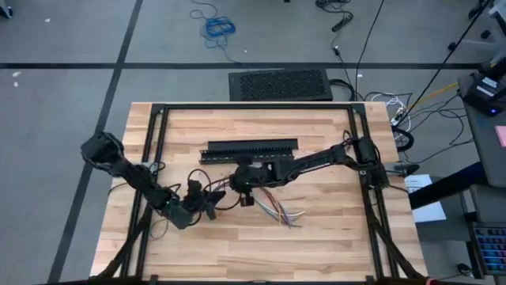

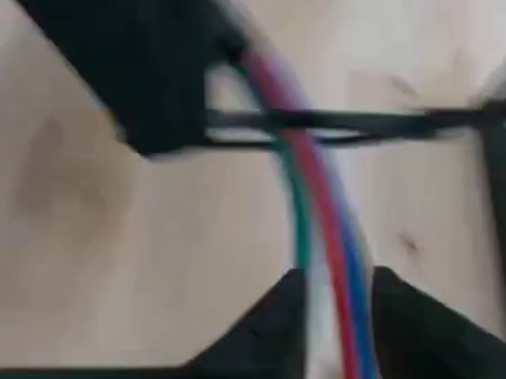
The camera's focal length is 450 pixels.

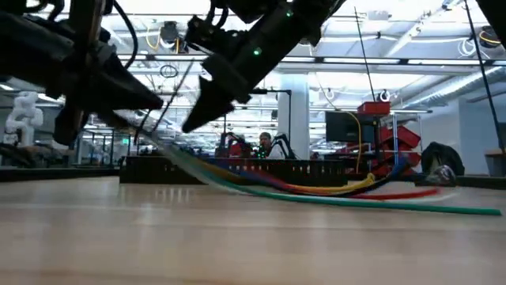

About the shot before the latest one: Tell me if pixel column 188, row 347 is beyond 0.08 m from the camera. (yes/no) Yes
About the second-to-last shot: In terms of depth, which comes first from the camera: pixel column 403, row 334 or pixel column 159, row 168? Pixel column 403, row 334
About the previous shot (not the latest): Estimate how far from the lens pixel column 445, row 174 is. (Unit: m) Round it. 0.23 m
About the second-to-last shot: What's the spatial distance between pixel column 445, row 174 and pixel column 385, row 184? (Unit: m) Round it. 0.04 m
